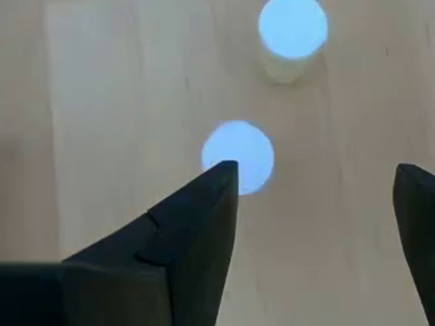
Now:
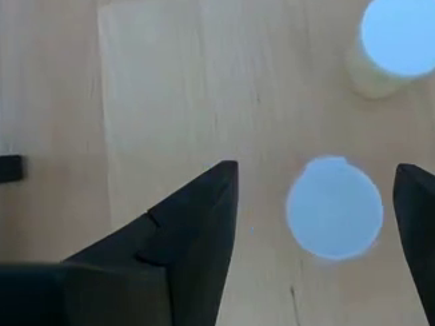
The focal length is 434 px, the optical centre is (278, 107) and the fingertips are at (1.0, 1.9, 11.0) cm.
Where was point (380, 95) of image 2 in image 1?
[287, 80]
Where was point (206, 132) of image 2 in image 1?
[141, 113]
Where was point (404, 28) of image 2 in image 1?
[290, 23]
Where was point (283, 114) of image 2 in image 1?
[208, 96]
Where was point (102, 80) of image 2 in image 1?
[48, 71]
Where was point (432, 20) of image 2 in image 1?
[311, 17]
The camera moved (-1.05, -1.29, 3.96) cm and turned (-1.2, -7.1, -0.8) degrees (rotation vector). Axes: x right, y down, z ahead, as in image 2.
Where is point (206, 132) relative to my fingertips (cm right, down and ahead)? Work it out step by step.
In image 1: (141, 113)
Lens distortion: small
With the camera's turn undone = (141, 113) rotated by (1.2, 7.1, 0.8) degrees = (198, 102)
Disparity in y = 102 - 132 = -30 px
Pixels from centre = 102 - 107 = -5 px
Depth = (focal length * move down - pixels from centre * move ahead) / disparity = (434 * (-1.29) - (-5) * 3.96) / (-30) = (-559.86 - (-19.8)) / (-30) = -540.06 / (-30) = 18.0 cm
Right of the camera = (x - centre x) * depth / focal length = (206 - 278) * 18.0 / 434 = -3.0 cm
Down from the camera = (y - centre y) * depth / focal length = (132 - 107) * 18.0 / 434 = 1.0 cm
From the fingertips = (right, down, depth) - fingertips = (-3.0, 1.0, 18.0) - (1.0, 1.9, 11.0) = (-4.0, -0.9, 7.0) cm
Between the fingers? no
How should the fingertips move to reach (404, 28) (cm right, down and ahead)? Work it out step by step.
In image 1: (290, 23)
Lens distortion: small
With the camera's turn undone = (290, 23) rotated by (1.2, 7.1, 0.8) degrees = (346, 13)
Disparity in x = 346 - 404 = -58 px
Pixels from centre = 346 - 278 = 68 px
Depth = (focal length * move right - pixels from centre * move ahead) / disparity = (434 * (-1.05) - 68 * 3.96) / (-58) = (-455.7 - 269.28) / (-58) = -724.98 / (-58) = 12.5 cm
Right of the camera = (x - centre x) * depth / focal length = (404 - 278) * 12.5 / 434 = 3.6 cm
Down from the camera = (y - centre y) * depth / focal length = (28 - 107) * 12.5 / 434 = -2.3 cm
From the fingertips = (right, down, depth) - fingertips = (3.6, -2.3, 12.5) - (1.0, 1.9, 11.0) = (2.6, -4.2, 1.5) cm
Between the fingers? no
